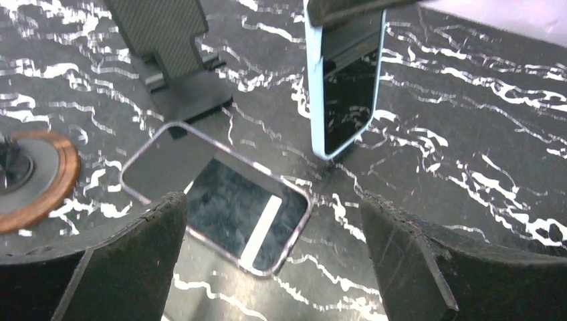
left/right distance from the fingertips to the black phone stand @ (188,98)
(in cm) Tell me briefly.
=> 8.7 cm left, more or less.
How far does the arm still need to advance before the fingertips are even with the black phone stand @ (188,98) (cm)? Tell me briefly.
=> 15.0 cm.
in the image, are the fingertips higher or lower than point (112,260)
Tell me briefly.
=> The fingertips are higher in the image.
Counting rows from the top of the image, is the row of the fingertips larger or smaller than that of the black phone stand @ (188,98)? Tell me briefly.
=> The row number is larger for the fingertips.
